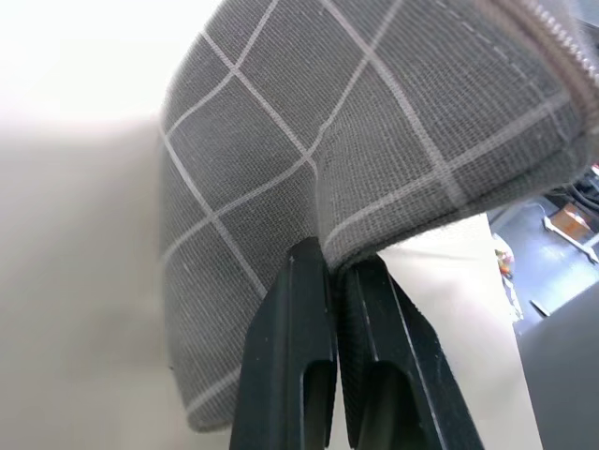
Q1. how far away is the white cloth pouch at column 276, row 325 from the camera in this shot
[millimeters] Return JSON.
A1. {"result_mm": null}

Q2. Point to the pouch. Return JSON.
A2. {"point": [374, 141]}

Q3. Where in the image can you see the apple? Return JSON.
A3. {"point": null}

